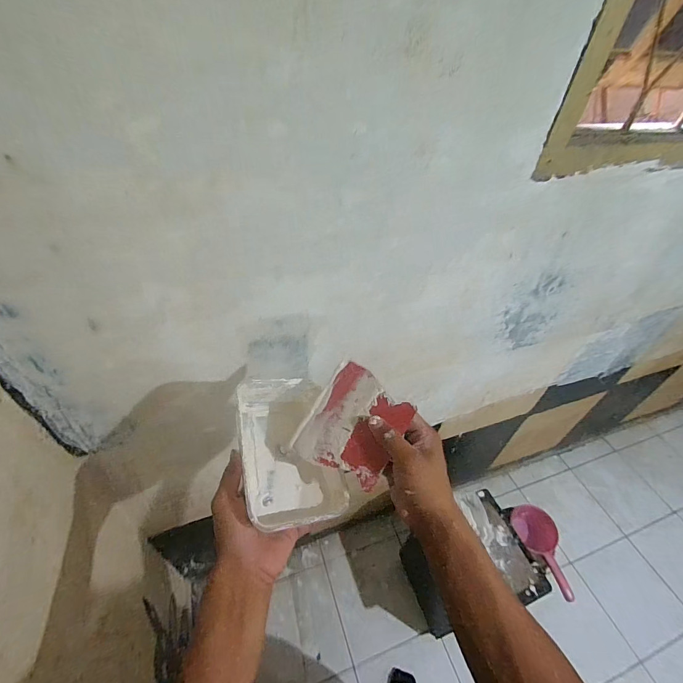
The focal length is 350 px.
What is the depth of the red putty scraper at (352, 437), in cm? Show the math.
Endpoints: (369, 370), (312, 464)
Real size ≈ 12.5 cm
Size in the image = √((369 - 312)² + (464 - 370)²) = 110 px
Distance from the camera = focal length × real size / size in the image = 350 × 12.5 / 110 = 39.8 cm
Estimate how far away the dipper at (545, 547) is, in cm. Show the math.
Endpoints: (510, 513), (575, 599)
Real size ≈ 33.3 cm
Size in the image = √((575 - 510)² + (599 - 513)²) = 108 px
Distance from the camera = focal length × real size / size in the image = 350 × 33.3 / 108 = 107.9 cm
